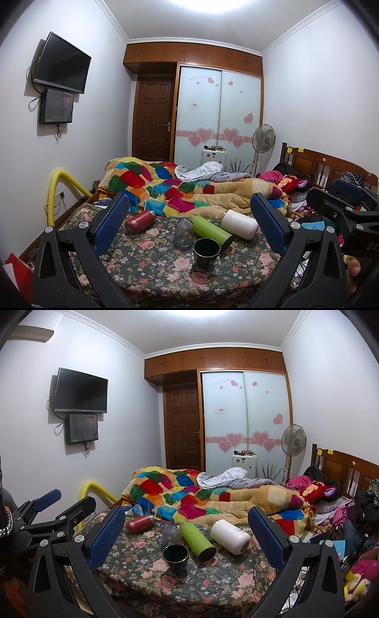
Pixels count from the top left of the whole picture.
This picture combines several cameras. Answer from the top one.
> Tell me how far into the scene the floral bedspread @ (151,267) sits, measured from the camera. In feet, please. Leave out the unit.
1.0
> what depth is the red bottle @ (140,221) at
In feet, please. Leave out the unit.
1.5
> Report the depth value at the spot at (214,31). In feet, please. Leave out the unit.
5.6
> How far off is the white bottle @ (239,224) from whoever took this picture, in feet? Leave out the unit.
1.5
